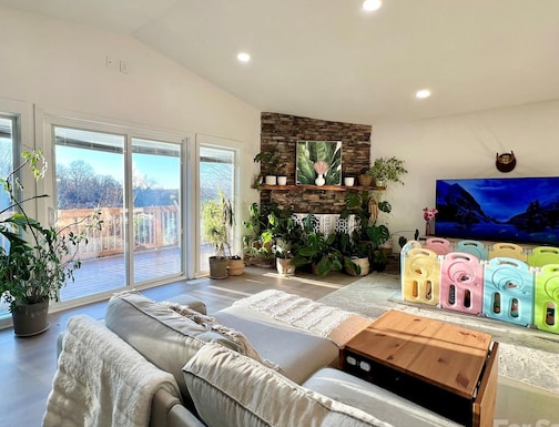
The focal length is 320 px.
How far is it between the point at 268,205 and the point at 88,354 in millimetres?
4520

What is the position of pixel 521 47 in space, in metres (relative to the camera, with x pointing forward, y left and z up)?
(3.55, -2.49, 1.72)

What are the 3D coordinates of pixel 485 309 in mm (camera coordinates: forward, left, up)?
(3692, -2214, -1052)

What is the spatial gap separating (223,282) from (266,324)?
2.60 metres

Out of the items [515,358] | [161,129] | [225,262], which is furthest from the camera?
[225,262]

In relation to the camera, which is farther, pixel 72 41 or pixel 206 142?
pixel 206 142

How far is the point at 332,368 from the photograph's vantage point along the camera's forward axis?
1777 mm

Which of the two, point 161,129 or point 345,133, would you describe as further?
point 345,133

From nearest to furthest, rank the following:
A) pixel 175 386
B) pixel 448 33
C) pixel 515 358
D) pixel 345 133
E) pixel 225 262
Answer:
pixel 175 386 → pixel 515 358 → pixel 448 33 → pixel 225 262 → pixel 345 133

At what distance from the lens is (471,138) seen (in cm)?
546

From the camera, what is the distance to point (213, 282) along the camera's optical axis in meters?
4.64

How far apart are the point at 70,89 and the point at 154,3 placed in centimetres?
127

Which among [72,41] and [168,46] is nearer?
[72,41]

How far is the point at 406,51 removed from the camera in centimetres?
369

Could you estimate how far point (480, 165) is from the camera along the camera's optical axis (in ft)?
17.8

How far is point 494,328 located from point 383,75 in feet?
10.3

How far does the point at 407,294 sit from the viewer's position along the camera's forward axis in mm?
4182

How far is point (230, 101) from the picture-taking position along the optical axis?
16.8 ft

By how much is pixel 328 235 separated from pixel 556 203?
3086 millimetres

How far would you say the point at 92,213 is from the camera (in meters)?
3.58

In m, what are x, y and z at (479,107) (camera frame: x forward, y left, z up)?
(5.15, -3.01, 1.62)

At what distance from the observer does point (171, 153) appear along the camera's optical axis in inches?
175

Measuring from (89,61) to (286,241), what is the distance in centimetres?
369
